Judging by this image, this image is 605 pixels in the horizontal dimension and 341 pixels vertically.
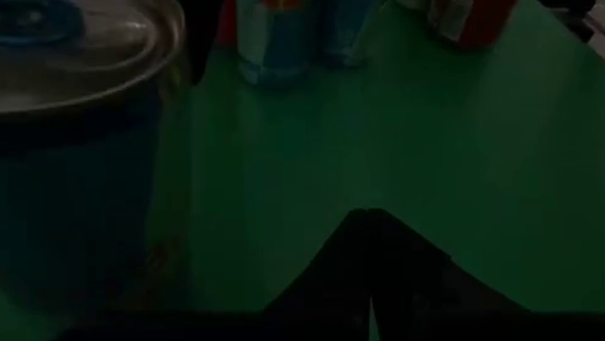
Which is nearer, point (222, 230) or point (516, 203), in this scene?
point (222, 230)

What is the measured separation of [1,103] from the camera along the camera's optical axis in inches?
3.07

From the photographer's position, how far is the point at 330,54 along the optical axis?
0.966 feet

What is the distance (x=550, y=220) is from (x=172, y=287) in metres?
0.207

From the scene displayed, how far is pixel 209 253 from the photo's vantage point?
19.7 centimetres

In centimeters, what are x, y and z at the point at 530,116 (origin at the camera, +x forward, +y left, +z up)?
(28.4, -16.9, 4.0)

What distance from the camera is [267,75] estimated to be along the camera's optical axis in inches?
10.63

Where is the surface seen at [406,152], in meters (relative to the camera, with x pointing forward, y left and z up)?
(0.251, -0.066, 0.011)

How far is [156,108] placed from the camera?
96 mm

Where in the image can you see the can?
[40,143]

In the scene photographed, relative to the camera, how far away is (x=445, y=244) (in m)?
0.209

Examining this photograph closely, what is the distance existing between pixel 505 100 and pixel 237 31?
0.204 metres

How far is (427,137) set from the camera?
0.858ft

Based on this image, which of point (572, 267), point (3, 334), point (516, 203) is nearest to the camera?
point (3, 334)

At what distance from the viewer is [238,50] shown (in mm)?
272

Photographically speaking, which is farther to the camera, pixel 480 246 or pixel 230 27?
pixel 230 27

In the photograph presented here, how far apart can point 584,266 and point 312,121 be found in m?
0.176

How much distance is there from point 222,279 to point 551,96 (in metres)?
0.282
